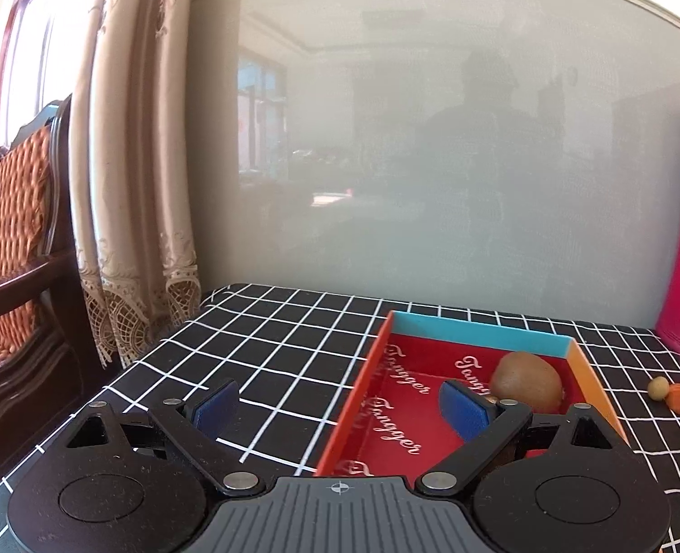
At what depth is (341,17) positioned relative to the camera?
39.6cm

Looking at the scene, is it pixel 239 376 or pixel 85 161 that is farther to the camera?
pixel 85 161

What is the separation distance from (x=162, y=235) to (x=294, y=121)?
272 millimetres

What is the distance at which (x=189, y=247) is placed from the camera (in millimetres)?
513

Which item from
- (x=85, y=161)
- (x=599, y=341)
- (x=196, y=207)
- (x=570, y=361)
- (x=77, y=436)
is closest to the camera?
(x=77, y=436)

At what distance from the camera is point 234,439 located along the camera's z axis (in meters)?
0.215

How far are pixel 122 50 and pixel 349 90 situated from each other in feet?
1.191

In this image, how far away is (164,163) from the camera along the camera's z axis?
453mm

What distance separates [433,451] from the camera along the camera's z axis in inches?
8.07

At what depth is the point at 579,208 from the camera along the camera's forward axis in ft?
1.268

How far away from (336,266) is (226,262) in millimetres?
202

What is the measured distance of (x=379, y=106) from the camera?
43.0cm

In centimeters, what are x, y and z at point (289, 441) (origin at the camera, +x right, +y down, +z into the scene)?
(-3.6, 11.6, 21.7)

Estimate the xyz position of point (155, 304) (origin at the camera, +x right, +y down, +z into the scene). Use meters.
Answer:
(-0.317, 0.043, 0.521)

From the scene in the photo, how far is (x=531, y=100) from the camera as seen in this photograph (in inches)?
14.36

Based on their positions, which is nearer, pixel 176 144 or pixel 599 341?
pixel 599 341

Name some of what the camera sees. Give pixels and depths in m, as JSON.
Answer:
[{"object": "checked cloth", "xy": [268, 341], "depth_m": 0.350}, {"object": "box", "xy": [475, 326], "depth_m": 0.269}]

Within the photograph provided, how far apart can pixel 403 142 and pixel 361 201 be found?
106 mm
